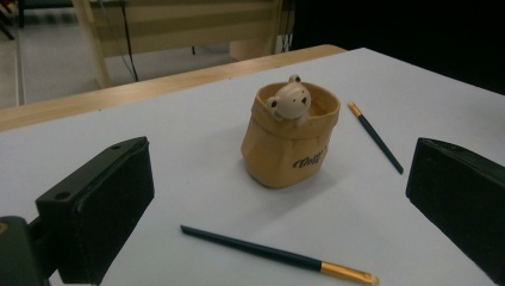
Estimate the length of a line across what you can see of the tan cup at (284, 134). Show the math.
Physical size ≈ 7.4 cm
Edge pixels: (249, 123), (327, 147)
Size in the image = √((327 − 249)² + (147 − 123)²) = 82 px
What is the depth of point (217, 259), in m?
0.189
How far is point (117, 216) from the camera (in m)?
0.071
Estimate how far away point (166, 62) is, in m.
2.218
